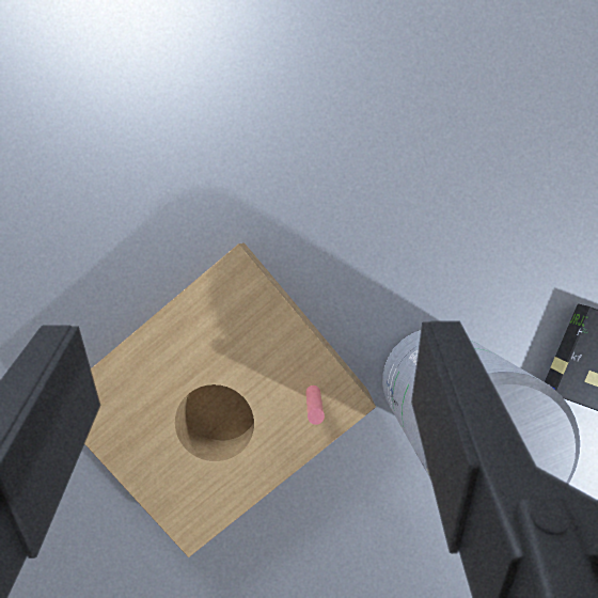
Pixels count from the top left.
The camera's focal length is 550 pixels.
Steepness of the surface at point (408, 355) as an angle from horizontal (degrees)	90 degrees
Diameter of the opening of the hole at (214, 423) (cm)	4.5 cm
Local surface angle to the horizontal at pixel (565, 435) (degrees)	0 degrees
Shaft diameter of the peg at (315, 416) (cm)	0.8 cm
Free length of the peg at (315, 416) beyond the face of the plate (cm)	4.2 cm
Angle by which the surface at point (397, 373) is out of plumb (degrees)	0 degrees
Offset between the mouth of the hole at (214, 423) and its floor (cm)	3.3 cm
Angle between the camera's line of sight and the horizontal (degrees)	84 degrees
